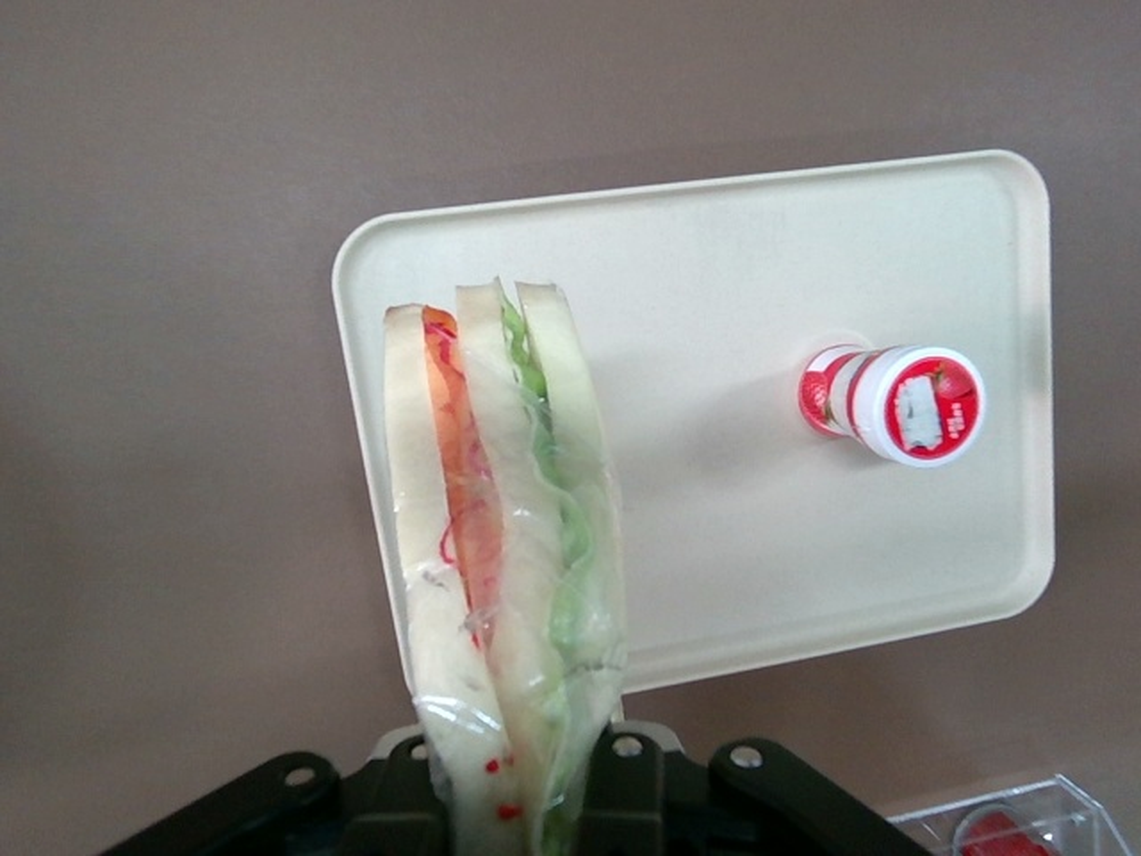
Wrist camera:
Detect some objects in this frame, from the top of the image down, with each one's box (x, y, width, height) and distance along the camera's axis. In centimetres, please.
- white tray: [333, 152, 721, 538], 38.4 cm
- red and white bottle: [799, 346, 187, 121], 29.5 cm
- clear plastic container: [890, 776, 242, 80], 44.0 cm

